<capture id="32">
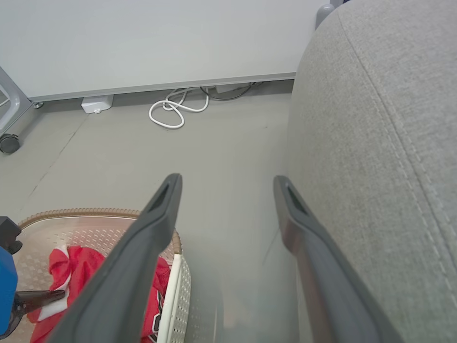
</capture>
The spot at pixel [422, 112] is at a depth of 12.8 cm.
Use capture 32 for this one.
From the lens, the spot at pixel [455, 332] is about 7.9 cm away.
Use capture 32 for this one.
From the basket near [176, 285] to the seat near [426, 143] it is 25.4 cm.
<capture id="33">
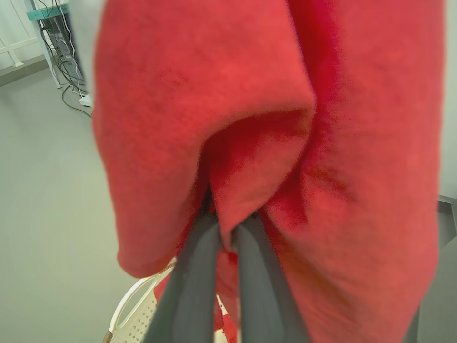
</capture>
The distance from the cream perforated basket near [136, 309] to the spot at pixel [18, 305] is 40.3 cm.
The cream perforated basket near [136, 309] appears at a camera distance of 40.1 cm.
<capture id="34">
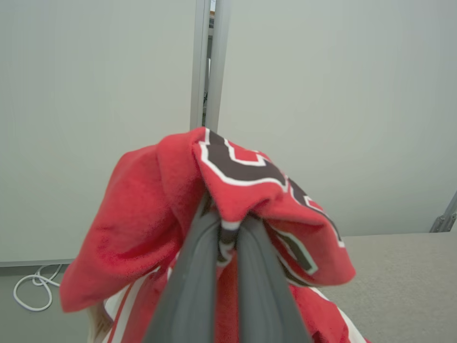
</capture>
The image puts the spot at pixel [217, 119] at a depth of 60.5 cm.
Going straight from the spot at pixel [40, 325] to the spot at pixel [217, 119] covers 71.9 cm.
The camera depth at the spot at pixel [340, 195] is 80.1 cm.
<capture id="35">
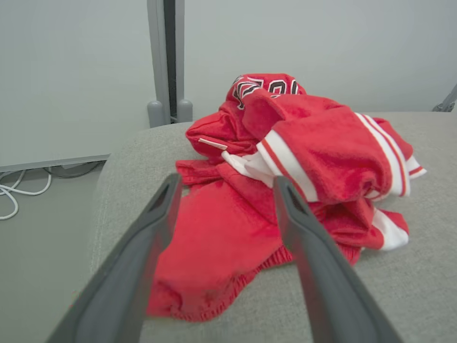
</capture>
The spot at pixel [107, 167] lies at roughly 29.5 cm from the camera.
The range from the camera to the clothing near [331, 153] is 13.2 cm.
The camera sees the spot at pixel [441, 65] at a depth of 74.7 cm.
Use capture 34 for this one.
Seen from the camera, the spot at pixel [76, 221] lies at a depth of 65.3 cm.
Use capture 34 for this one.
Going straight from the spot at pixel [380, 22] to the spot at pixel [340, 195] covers 51.7 cm.
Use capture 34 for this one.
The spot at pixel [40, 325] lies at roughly 59.1 cm from the camera.
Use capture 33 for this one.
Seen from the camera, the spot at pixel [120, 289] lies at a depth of 56.2 cm.
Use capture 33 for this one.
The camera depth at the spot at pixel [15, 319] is 52.9 cm.
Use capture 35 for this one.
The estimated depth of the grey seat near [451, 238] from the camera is 20.9 cm.
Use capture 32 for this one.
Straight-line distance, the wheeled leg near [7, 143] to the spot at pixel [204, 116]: 61.1 cm.
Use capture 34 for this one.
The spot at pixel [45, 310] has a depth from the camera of 62.7 cm.
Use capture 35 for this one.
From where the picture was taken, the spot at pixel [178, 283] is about 12.1 cm away.
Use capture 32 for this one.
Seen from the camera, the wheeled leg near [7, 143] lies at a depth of 68.8 cm.
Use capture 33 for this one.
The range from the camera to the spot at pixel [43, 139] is 114.2 cm.
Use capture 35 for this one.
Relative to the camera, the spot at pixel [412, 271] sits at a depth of 18.4 cm.
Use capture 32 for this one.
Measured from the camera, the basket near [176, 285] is 25.4 cm away.
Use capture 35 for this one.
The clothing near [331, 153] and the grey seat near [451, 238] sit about 18.5 cm from each other.
